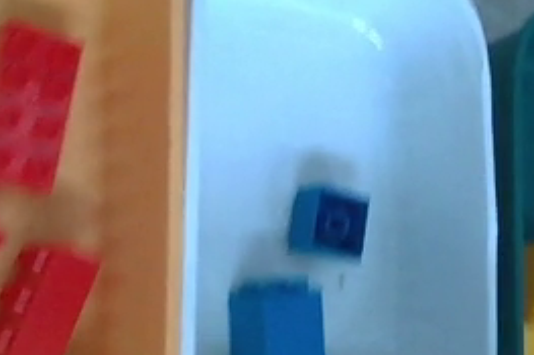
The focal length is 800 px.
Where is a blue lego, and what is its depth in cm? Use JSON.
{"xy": [327, 220], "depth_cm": 38.4}
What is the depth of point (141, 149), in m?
0.318
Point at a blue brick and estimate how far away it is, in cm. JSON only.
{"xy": [277, 315], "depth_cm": 35.2}
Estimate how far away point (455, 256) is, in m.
0.401
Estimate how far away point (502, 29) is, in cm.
50.8
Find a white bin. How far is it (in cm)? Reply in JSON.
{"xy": [336, 45], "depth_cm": 42.5}
